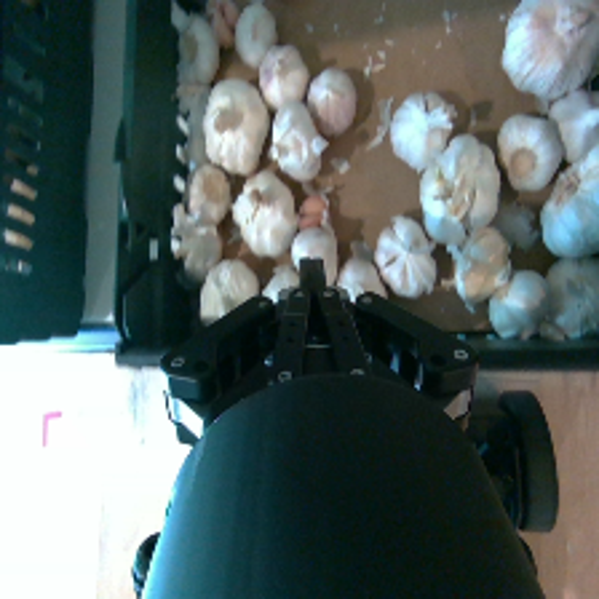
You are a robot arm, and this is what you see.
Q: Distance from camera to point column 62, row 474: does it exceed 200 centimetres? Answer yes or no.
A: No.
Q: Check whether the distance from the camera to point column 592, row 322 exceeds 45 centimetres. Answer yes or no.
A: No.
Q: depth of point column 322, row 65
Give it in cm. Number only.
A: 29.8
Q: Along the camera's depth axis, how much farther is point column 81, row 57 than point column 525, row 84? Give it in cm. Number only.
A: 22.3
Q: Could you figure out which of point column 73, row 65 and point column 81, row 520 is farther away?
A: point column 81, row 520
